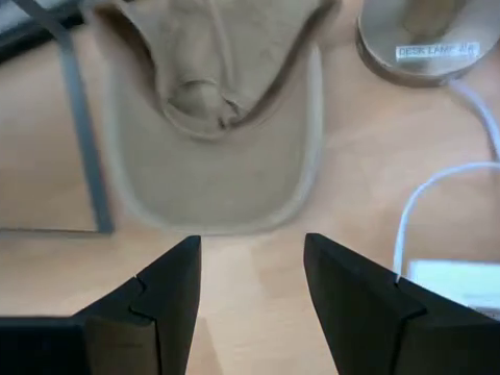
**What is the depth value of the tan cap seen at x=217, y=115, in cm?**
That's 28.4 cm.

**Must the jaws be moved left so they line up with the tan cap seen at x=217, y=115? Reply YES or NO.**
YES

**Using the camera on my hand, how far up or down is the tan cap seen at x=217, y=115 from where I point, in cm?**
Should be 1.5 cm up.

